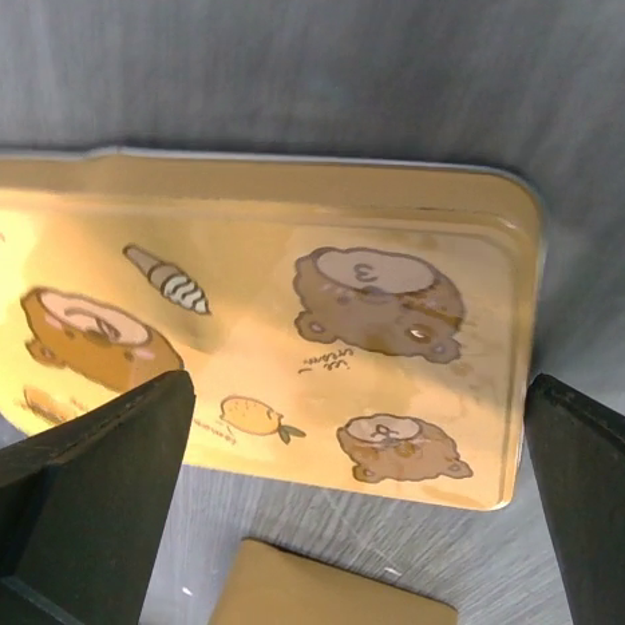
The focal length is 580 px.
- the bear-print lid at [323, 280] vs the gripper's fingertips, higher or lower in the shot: higher
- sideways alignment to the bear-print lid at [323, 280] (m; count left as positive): +0.006
